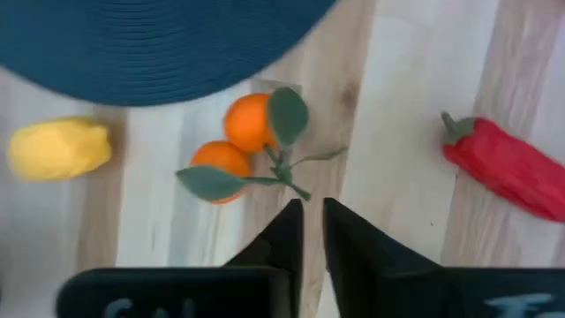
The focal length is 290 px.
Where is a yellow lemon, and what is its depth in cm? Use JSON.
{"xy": [60, 149], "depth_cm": 18.6}
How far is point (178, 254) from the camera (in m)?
0.237
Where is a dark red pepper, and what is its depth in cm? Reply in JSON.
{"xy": [508, 168], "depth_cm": 19.2}
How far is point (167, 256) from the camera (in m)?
0.238
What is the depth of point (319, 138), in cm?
22.2
